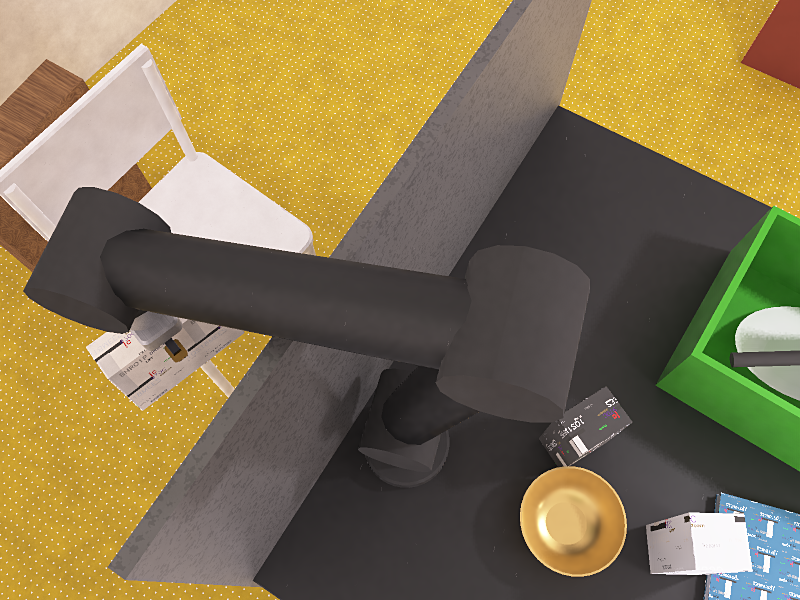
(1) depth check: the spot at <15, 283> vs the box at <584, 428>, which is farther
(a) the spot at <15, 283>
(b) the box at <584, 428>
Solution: a
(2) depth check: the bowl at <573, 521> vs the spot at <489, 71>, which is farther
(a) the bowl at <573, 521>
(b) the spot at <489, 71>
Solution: a
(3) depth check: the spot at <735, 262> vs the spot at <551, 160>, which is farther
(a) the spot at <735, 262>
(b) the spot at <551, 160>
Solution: b
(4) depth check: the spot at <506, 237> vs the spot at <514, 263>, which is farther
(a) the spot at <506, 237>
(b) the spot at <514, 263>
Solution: a
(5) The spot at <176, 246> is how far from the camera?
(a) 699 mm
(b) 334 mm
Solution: a
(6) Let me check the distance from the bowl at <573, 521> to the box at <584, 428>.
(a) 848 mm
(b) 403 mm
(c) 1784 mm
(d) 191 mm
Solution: d
